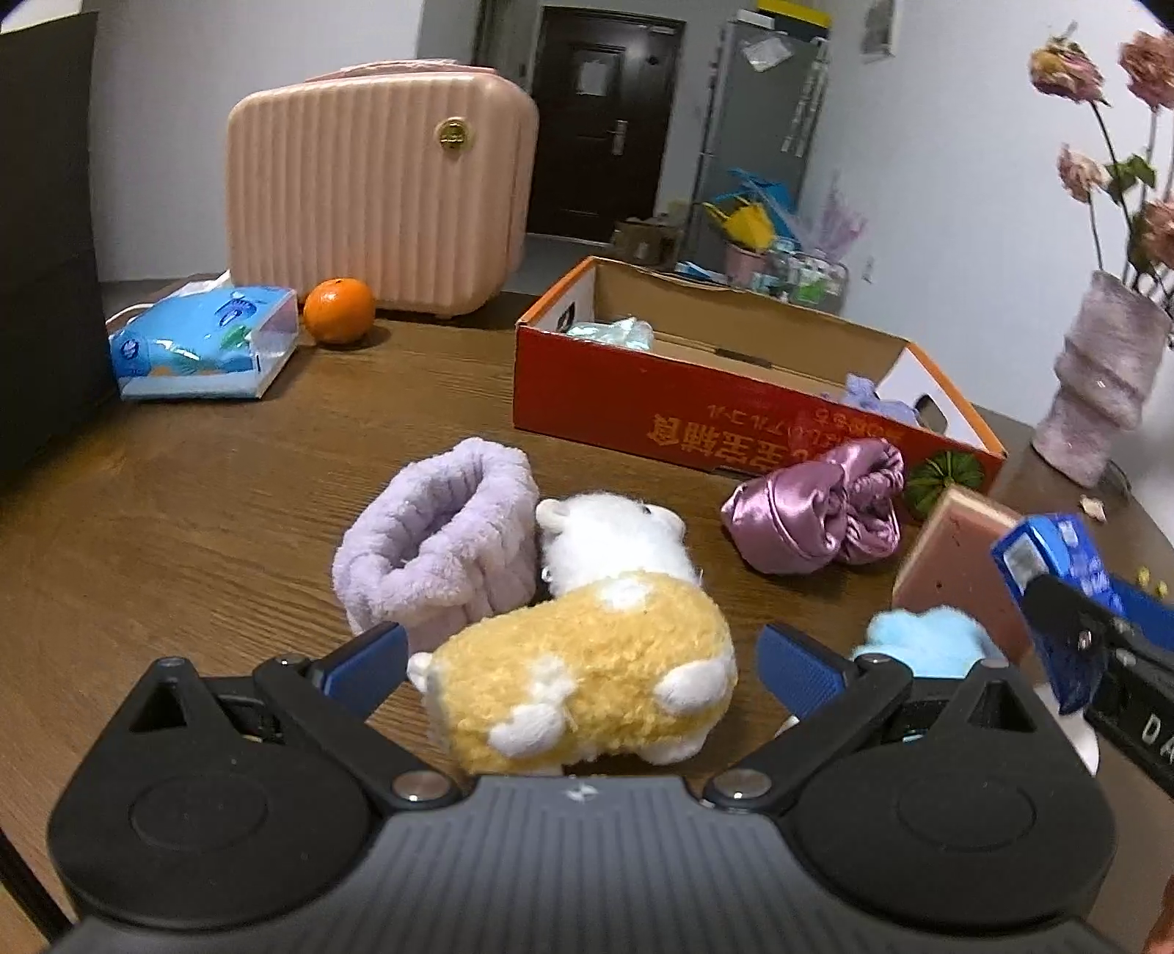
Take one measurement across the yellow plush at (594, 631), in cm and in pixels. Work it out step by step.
Real span ≈ 9.2 cm
Opposite edges: (439, 646), (727, 620)
Apparent span = √((727 - 439)² + (646 - 620)²) = 289 px
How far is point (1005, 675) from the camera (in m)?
0.081
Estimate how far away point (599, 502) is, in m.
0.228
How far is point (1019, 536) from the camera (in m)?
0.154
